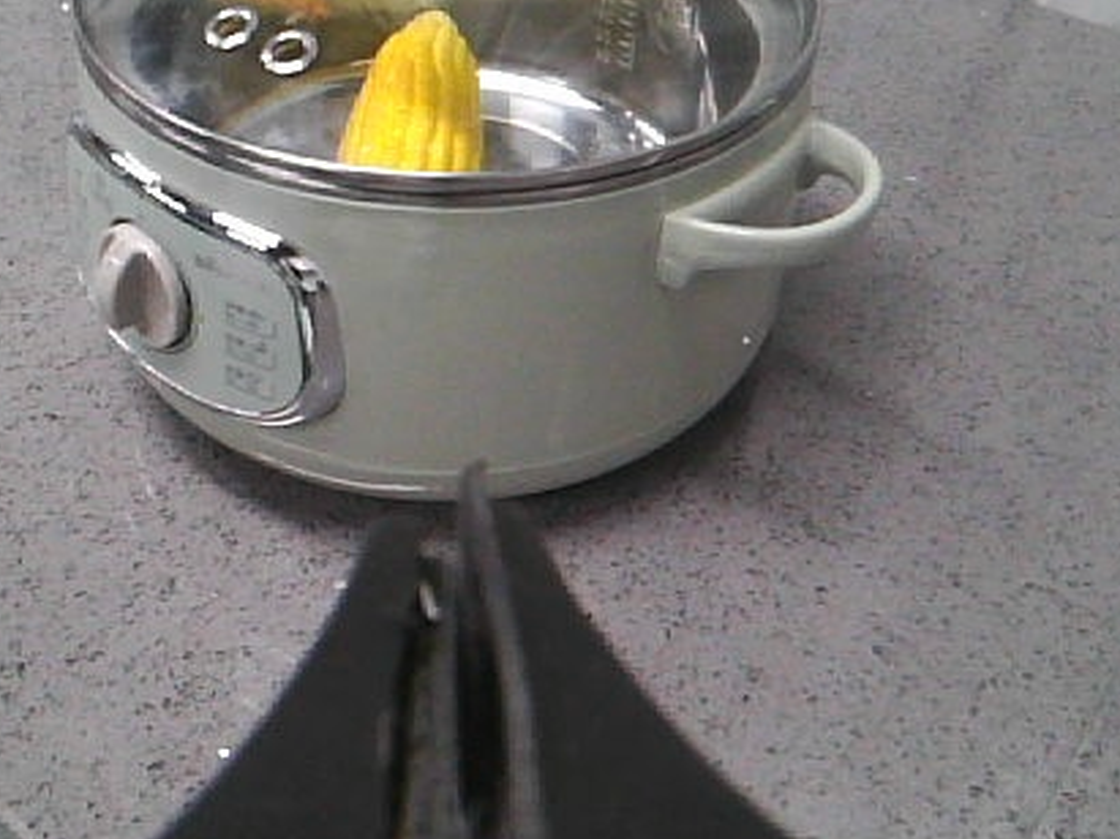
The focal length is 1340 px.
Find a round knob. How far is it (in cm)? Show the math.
Pixel: (137, 279)
Opposite edges: (107, 228), (167, 348)
Size in the image = √((167 − 107)² + (348 − 228)²) = 134 px
Real size ≈ 3.9 cm
Distance = focal length × real size / size in the image = 1340 × 3.9 / 134 = 39.0 cm
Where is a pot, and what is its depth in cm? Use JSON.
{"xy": [377, 328], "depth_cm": 36.6}
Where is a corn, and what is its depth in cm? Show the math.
Pixel: (415, 115)
Opposite edges: (361, 91), (478, 91)
Size in the image = 478 − 361 = 117 px
Real size ≈ 4.2 cm
Distance = focal length × real size / size in the image = 1340 × 4.2 / 117 = 48.1 cm
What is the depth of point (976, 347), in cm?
50.4
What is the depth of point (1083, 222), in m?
0.57
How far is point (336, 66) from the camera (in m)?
0.49
